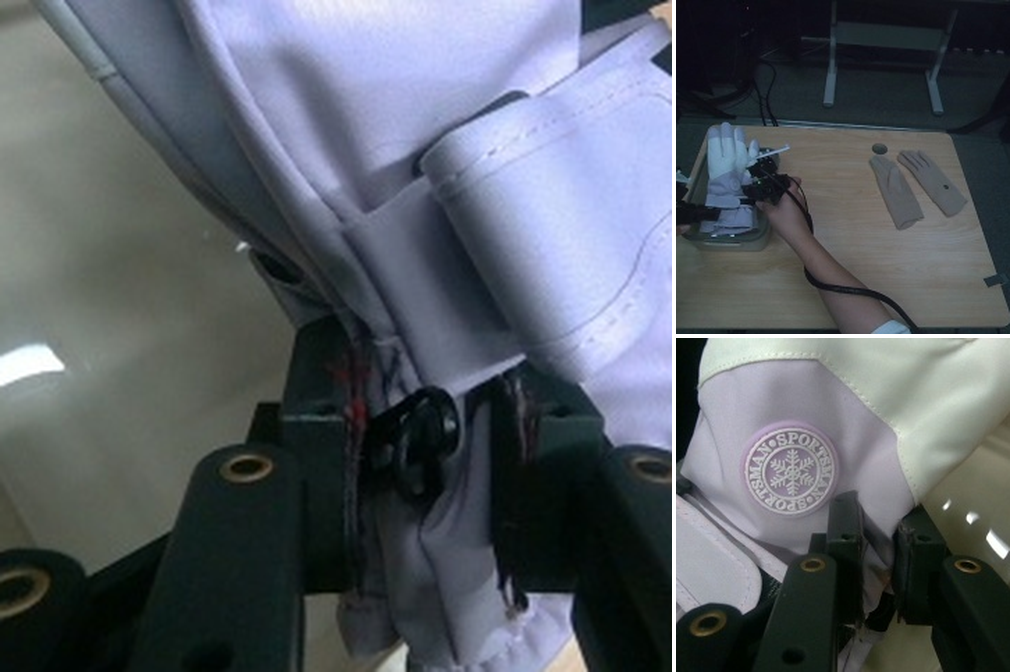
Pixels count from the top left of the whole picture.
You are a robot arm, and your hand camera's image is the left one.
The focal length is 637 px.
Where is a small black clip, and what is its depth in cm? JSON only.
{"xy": [412, 437], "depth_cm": 8.8}
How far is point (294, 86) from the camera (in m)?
0.08
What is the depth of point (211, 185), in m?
0.09
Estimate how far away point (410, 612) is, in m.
0.09
